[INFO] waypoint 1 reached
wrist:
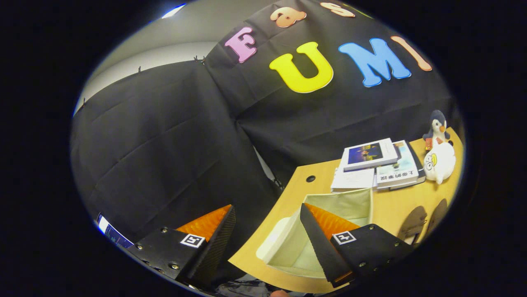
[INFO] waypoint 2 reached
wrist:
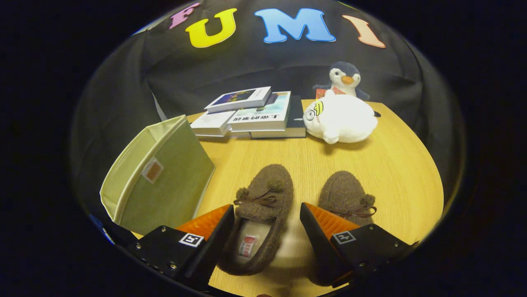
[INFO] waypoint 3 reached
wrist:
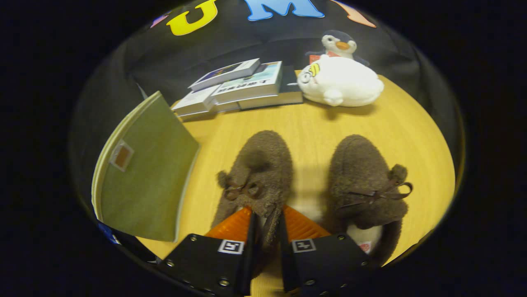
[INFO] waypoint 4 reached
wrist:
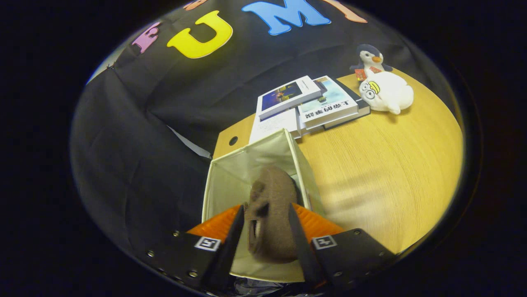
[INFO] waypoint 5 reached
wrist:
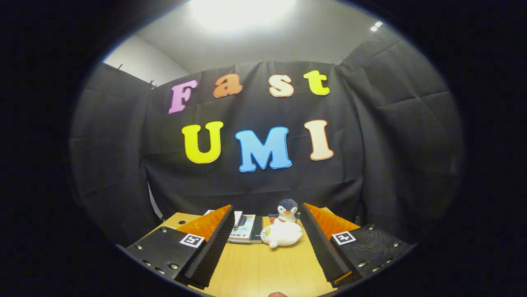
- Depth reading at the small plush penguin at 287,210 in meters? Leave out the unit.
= 0.599
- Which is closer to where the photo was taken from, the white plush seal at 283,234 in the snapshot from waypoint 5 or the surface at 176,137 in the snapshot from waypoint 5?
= white plush seal at 283,234 in the snapshot from waypoint 5
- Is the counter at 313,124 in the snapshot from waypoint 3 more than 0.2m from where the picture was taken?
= yes
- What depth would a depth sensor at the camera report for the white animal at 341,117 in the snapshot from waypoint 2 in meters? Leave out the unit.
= 0.264
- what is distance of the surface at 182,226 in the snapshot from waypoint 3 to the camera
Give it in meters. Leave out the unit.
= 0.179
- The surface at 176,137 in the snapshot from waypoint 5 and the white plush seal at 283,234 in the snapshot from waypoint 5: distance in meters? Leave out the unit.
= 1.032
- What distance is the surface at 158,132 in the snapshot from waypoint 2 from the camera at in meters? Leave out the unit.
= 0.262
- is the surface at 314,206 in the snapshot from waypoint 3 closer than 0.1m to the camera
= no
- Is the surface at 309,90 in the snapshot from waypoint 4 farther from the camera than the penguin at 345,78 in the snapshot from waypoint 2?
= yes
